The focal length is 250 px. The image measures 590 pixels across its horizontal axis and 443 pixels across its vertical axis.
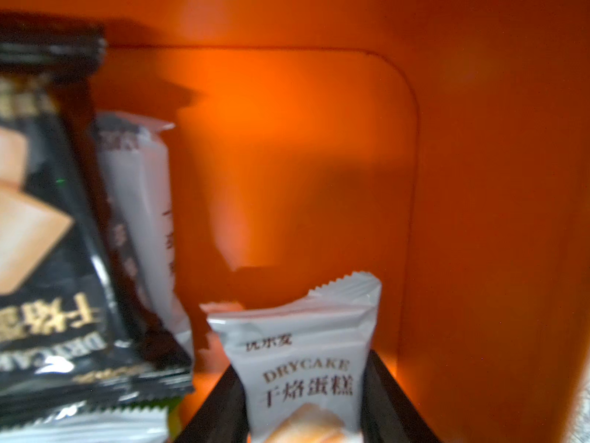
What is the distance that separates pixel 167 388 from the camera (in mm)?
73

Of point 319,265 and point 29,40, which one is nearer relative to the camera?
point 29,40

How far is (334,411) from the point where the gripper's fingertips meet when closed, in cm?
2.0

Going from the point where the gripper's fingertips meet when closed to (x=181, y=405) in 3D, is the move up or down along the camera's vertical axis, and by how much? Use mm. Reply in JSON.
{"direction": "down", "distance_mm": 17}

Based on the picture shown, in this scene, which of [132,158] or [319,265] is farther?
[319,265]

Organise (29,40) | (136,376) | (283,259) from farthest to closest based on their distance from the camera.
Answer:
(283,259) → (136,376) → (29,40)

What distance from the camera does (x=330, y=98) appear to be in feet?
0.254

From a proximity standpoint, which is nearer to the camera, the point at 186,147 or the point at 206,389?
the point at 186,147

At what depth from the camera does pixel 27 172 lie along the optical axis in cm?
5.0

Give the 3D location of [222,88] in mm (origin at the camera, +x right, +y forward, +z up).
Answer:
(-21, 75, 37)

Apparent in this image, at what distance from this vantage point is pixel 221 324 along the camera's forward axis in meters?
0.077

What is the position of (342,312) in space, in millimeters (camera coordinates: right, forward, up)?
(15, 78, -27)

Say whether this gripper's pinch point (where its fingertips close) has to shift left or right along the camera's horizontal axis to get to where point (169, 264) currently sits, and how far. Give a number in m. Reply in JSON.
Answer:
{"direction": "left", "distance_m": 0.042}

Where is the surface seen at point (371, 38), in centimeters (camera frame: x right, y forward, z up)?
(2.2, 7.1, 4.9)

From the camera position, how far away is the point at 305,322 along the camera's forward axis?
76 millimetres

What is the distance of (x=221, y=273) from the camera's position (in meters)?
0.089

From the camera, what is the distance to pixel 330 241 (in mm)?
89

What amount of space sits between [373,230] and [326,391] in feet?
0.168

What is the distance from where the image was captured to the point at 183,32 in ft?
0.226

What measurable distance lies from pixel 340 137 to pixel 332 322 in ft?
0.181

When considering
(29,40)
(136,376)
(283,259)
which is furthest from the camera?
(283,259)

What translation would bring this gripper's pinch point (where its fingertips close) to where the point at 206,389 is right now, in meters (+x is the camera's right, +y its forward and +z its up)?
(-0.040, 0.005, -0.011)

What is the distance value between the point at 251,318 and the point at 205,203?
3.7cm

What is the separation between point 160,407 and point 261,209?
6.2 cm

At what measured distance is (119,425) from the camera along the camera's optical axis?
72 mm

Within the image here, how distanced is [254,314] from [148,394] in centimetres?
3.5

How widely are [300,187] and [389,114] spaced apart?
36 millimetres
